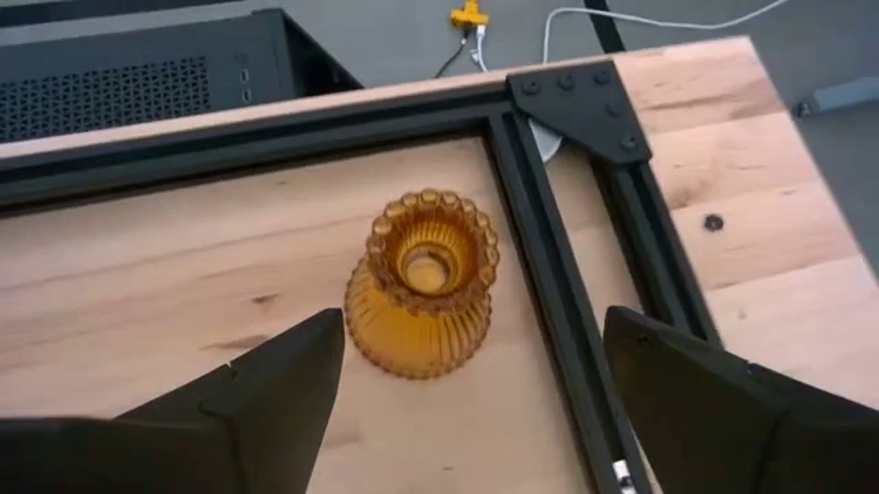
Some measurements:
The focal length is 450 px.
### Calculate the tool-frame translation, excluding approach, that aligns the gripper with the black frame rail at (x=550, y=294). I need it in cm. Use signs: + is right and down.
[4.1, 3.4]

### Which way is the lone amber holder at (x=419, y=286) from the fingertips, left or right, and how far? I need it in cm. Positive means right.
-1.5

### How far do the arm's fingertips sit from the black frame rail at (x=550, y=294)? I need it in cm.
10.1

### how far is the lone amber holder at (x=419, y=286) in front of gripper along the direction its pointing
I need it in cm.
2.7

